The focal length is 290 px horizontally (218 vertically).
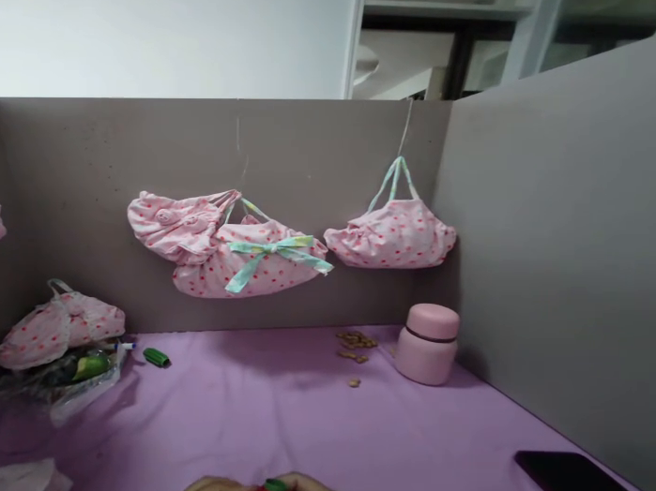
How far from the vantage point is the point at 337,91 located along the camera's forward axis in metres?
2.104

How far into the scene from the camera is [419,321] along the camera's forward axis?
56.0 centimetres

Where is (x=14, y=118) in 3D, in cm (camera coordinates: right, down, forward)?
(-48.6, -27.4, 32.3)

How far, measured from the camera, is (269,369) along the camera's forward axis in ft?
1.720

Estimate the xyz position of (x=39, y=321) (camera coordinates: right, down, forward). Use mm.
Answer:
(-448, 168, 352)

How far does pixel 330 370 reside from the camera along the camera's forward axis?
0.558 meters

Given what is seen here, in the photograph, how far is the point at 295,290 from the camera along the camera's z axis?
65.9 cm

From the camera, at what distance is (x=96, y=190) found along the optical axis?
1.350 ft

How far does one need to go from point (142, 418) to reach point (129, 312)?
25.8 centimetres

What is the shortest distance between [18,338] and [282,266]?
0.435 m

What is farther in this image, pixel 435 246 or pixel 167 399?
pixel 435 246

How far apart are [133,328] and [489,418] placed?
62.1 centimetres

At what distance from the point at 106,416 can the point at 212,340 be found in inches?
9.78

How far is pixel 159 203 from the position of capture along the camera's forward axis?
424 millimetres

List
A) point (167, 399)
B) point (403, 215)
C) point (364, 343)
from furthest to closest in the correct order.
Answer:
point (364, 343) → point (403, 215) → point (167, 399)

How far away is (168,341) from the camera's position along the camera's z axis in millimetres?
540

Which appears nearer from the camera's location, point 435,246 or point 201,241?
point 201,241

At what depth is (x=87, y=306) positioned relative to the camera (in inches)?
16.49

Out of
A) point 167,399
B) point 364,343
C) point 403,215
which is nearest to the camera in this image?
point 167,399

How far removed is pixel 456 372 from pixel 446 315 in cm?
16.3

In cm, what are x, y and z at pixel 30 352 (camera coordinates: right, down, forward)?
(-43.2, 22.1, 32.5)

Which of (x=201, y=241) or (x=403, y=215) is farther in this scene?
(x=403, y=215)

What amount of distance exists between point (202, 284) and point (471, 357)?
19.77 inches
